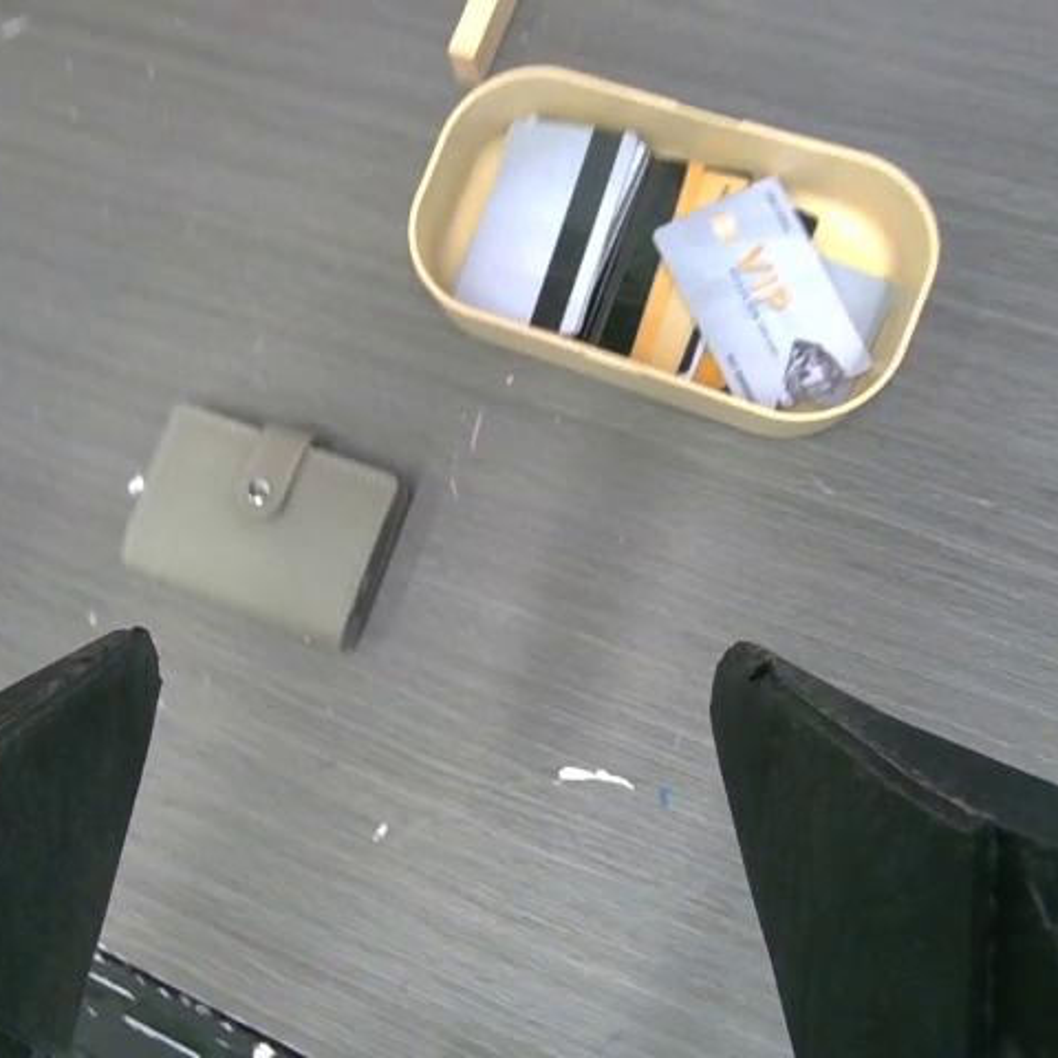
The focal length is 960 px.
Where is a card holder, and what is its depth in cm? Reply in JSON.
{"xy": [270, 516], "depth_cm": 38.8}
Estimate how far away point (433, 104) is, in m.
0.418
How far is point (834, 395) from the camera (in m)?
0.367
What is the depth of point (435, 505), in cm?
40.1
